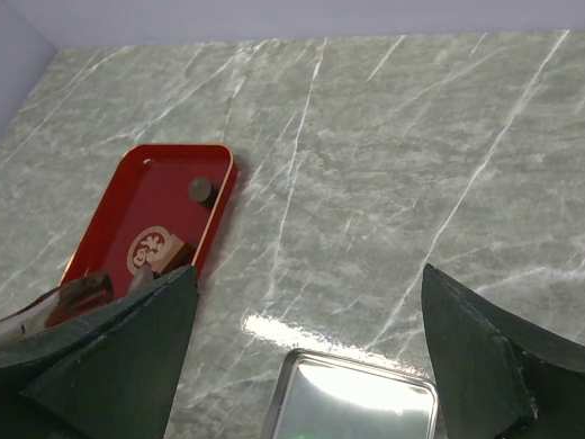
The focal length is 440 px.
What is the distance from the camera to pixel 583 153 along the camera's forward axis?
0.315 m

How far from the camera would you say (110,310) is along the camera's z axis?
106 millimetres

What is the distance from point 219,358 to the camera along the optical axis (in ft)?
1.230

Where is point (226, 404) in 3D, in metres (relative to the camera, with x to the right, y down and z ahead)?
(-0.052, 0.147, 0.354)

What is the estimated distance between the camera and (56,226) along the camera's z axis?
559 millimetres

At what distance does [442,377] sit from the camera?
117mm

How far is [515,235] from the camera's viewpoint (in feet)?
1.021

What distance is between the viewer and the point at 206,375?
373 mm

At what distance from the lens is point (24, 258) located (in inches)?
22.03

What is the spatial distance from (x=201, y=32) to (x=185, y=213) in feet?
0.886

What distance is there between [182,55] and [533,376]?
0.625m

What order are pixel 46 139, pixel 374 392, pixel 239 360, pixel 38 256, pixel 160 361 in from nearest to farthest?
pixel 160 361 < pixel 374 392 < pixel 239 360 < pixel 38 256 < pixel 46 139

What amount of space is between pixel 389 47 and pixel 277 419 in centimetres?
36.4

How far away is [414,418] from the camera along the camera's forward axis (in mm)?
288

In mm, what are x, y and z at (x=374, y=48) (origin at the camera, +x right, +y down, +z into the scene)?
(85, -178, 457)

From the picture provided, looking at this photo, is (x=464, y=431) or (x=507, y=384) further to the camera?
(x=464, y=431)

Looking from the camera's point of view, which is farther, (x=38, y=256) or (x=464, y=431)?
(x=38, y=256)

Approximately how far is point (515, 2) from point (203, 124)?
0.344 metres

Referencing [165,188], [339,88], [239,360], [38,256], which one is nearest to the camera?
[239,360]

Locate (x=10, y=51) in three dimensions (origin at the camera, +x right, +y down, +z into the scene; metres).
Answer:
(-0.460, -0.275, 0.750)

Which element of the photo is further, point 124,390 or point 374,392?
point 374,392

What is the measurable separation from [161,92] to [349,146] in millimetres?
301

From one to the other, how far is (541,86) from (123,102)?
20.29 inches
